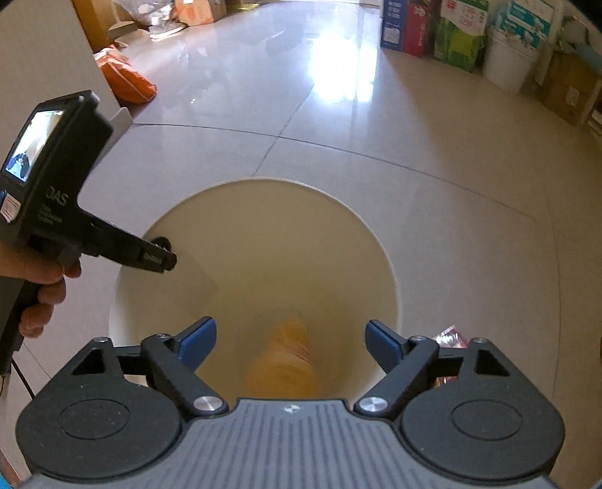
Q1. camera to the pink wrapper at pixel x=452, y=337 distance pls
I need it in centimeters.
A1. ~39.9 cm

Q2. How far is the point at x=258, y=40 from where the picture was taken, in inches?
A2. ~41.9 in

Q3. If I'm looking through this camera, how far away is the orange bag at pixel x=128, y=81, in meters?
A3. ~0.711 m

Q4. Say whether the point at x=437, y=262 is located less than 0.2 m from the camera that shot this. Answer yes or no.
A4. no

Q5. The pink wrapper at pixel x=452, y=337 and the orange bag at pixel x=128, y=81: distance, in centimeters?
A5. ~116.1 cm

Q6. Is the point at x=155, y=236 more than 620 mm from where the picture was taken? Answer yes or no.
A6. no

